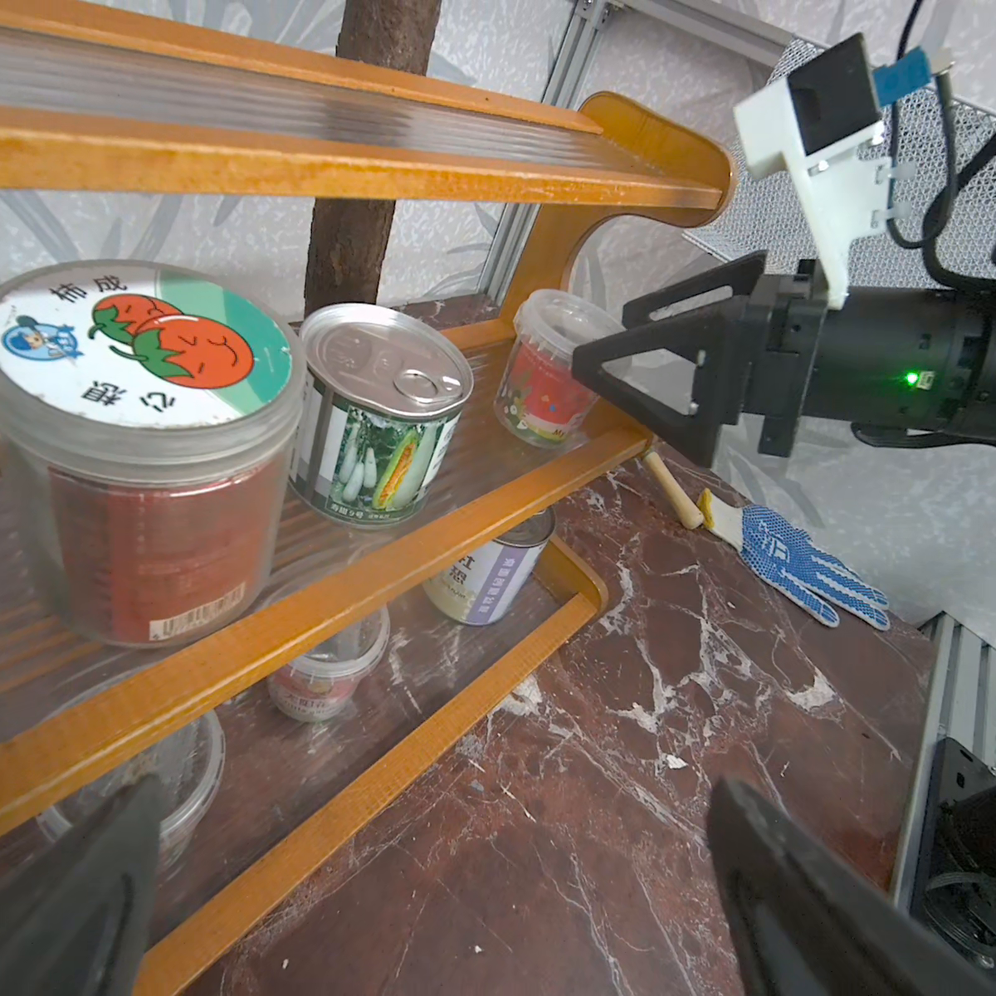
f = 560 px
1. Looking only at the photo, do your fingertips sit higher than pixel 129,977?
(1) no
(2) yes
(2)
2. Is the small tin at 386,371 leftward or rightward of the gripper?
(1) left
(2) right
(1)
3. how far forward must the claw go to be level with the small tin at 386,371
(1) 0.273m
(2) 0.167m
(2)
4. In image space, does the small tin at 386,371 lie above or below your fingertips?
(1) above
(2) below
(1)
